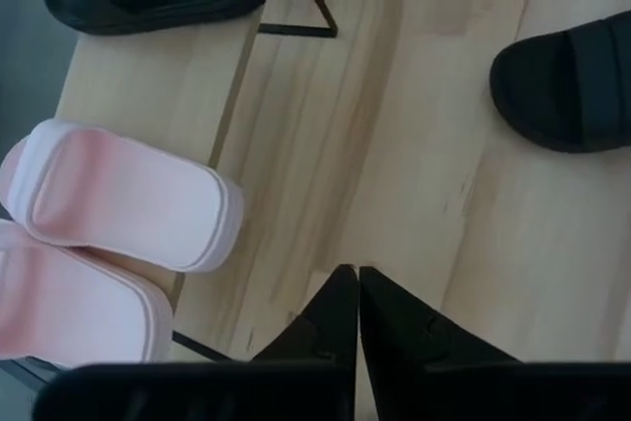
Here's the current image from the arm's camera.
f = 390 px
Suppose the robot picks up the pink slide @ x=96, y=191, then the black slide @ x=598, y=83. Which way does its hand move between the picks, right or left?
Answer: right
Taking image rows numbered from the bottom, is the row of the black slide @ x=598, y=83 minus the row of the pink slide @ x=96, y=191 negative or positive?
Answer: positive
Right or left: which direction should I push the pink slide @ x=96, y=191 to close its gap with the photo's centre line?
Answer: right
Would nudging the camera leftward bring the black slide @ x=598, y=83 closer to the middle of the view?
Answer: no
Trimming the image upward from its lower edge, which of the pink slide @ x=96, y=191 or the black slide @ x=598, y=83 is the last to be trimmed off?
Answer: the black slide
